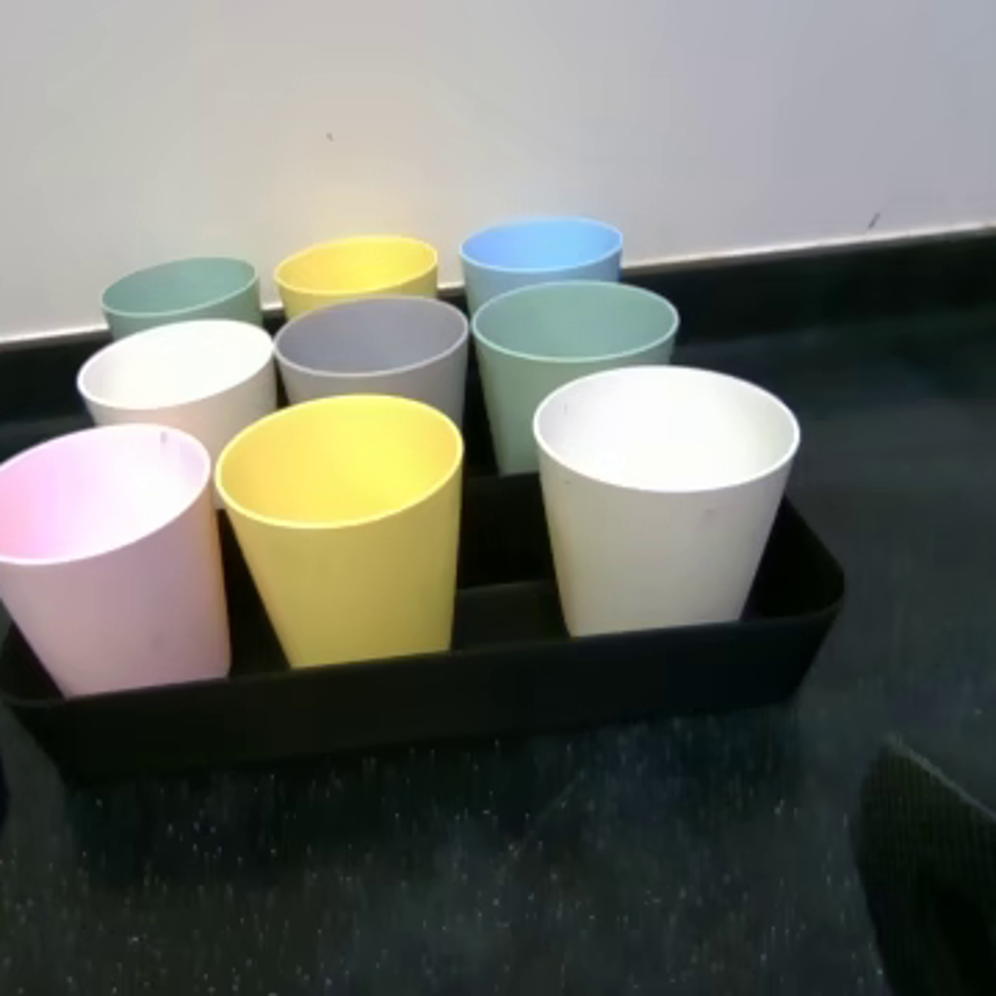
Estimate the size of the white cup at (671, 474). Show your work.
Real size ~ 8.5 cm
Endpoints: (661, 366), (687, 625)
Apparent size = sqrt((687 - 661)**2 + (625 - 366)**2) = 260 px
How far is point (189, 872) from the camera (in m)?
0.256
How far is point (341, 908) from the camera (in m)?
0.242
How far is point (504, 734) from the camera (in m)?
0.282
